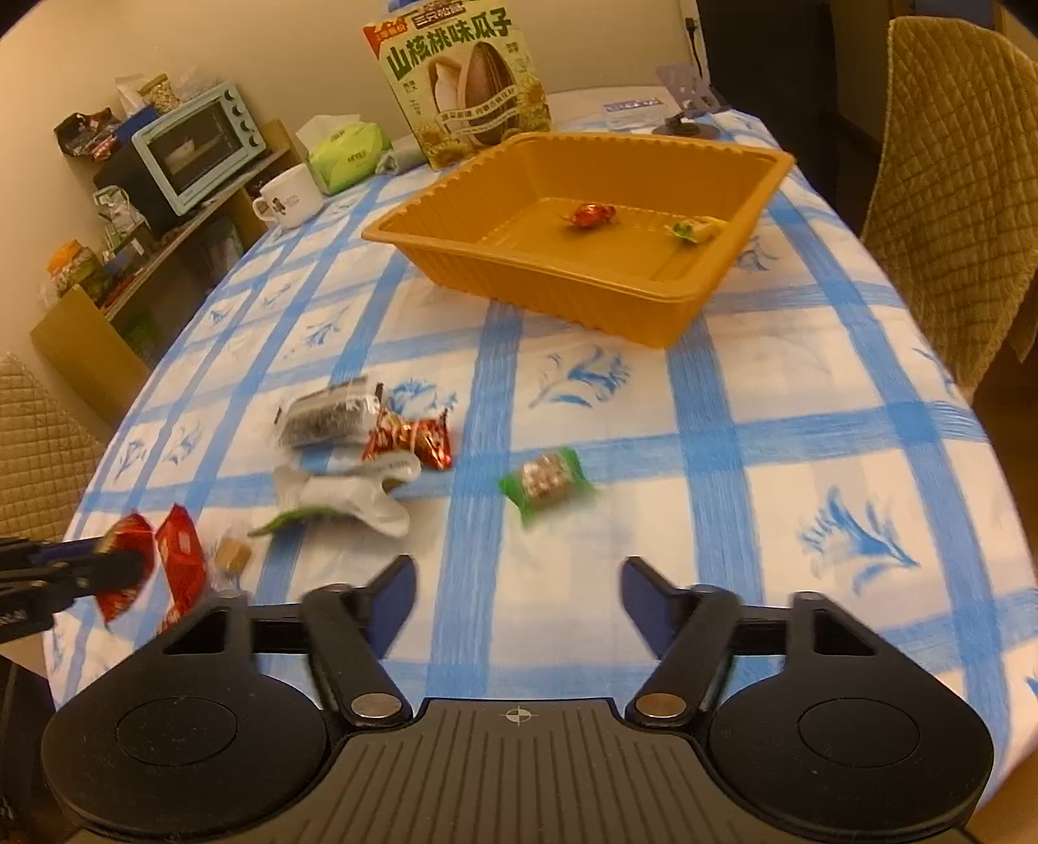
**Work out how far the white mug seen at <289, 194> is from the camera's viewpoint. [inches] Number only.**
23.8

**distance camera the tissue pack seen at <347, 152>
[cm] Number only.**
66.4

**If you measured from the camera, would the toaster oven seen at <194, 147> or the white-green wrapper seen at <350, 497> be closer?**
white-green wrapper

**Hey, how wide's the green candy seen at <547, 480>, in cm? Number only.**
2.5

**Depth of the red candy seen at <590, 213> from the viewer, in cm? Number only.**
36.2

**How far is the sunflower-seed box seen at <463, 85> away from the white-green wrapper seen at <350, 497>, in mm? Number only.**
578

